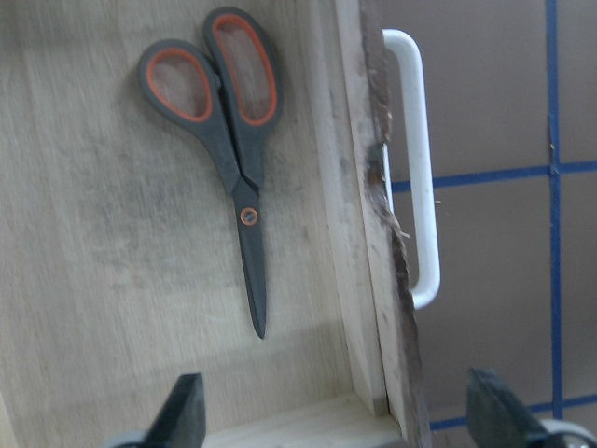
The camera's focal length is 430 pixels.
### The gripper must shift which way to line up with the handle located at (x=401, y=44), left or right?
Right

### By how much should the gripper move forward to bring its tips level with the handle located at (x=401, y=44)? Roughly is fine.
10 cm

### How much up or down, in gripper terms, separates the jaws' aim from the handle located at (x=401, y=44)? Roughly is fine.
15 cm up

